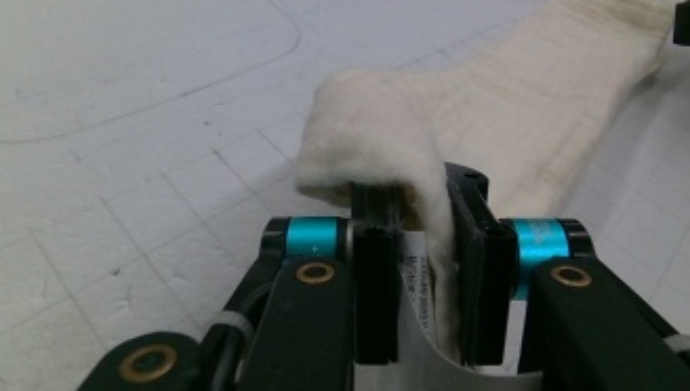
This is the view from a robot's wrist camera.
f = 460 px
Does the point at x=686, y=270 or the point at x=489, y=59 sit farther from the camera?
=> The point at x=489, y=59.
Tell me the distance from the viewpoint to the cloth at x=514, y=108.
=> Around 20.2 cm.
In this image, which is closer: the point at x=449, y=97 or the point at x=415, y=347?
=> The point at x=415, y=347.
